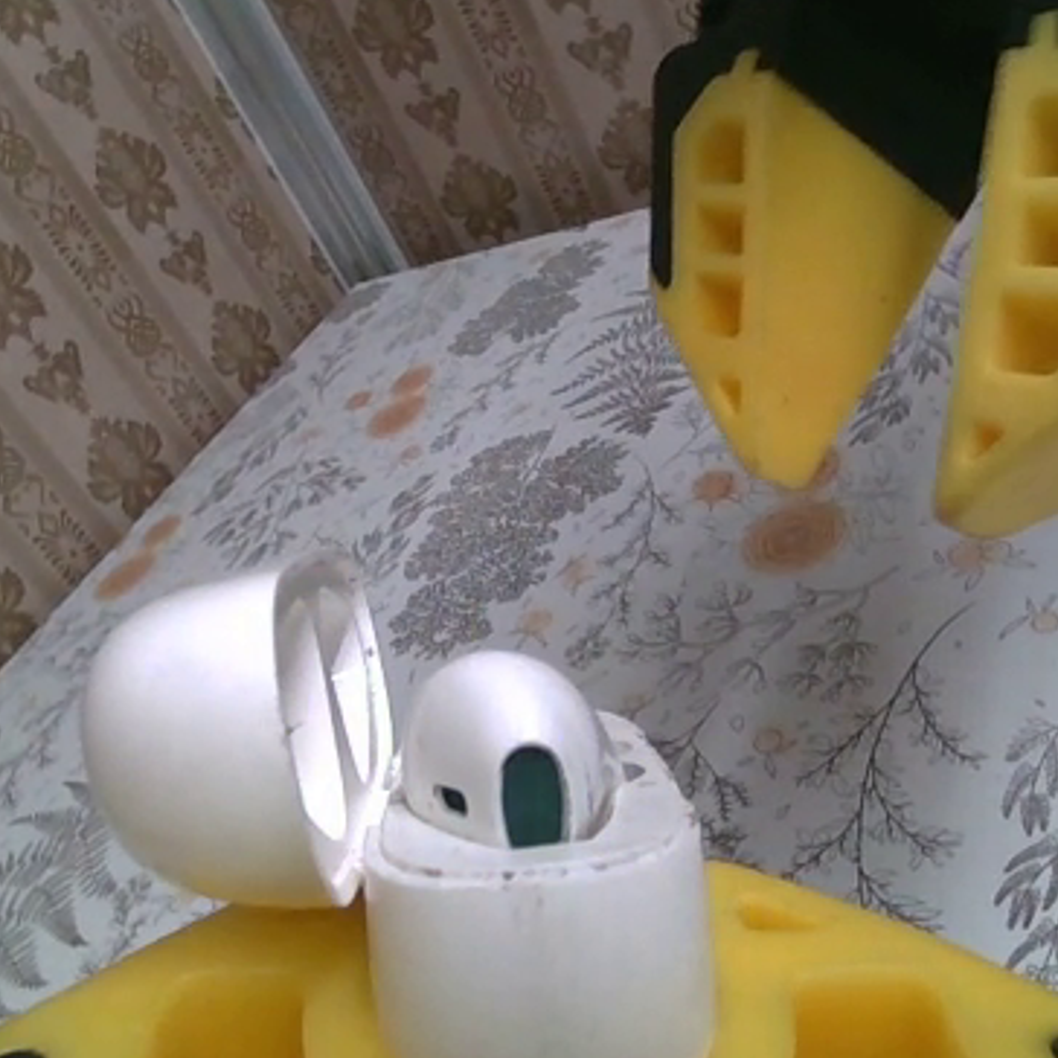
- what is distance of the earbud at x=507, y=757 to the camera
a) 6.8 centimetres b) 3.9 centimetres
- a) 6.8 centimetres
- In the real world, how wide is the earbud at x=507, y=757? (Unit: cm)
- 1.3 centimetres.
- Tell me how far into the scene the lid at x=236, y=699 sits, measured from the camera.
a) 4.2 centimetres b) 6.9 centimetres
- b) 6.9 centimetres
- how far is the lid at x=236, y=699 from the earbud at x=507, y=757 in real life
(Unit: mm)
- 17 millimetres.
